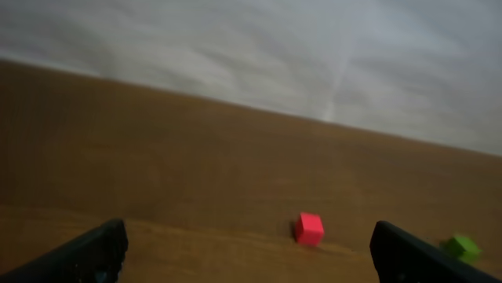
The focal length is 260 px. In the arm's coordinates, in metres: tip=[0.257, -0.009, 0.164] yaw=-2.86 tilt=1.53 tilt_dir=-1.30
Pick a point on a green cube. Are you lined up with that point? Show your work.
Green cube: pixel (463, 248)
Spot straight below the gripper: below the image
Error right in the image: about 0.322 m
Error up in the image: about 0.180 m
Image right, in the arm's axes = (cos(yaw), sin(yaw)) = (cos(-2.86), sin(-2.86)) = (-0.961, -0.278)
Image up, in the arm's axes = (-sin(yaw), cos(yaw)) = (0.278, -0.961)
Move = error right * image right + error up * image up = 0.322 * (-0.961, -0.278) + 0.180 * (0.278, -0.961) = (-0.259, -0.262) m
New position = tip + move = (0.257, -0.009) + (-0.259, -0.262) = (-0.002, -0.271) m
Length of the move = sqrt((-0.259)^2 + (-0.262)^2) = 0.368 m
Lined up (within 0.02 m)? 0.368 >= 0.02, so no
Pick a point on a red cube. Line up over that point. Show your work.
Red cube: pixel (310, 229)
Spot straight below the gripper: below the image
Error right in the image: about 0.102 m
Error up in the image: about 0.154 m
Image right, in the arm's axes = (cos(yaw), sin(yaw)) = (cos(-2.86), sin(-2.86)) = (-0.961, -0.278)
Image up, in the arm's axes = (-sin(yaw), cos(yaw)) = (0.278, -0.961)
Move = error right * image right + error up * image up = 0.102 * (-0.961, -0.278) + 0.154 * (0.278, -0.961) = (-0.055, -0.176) m
New position = tip + move = (0.257, -0.009) + (-0.055, -0.176) = (0.202, -0.185) m
Length of the move = sqrt((-0.055)^2 + (-0.176)^2) = 0.184 m
Lined up before moving (within 0.02 m)? 0.184 >= 0.02, so no
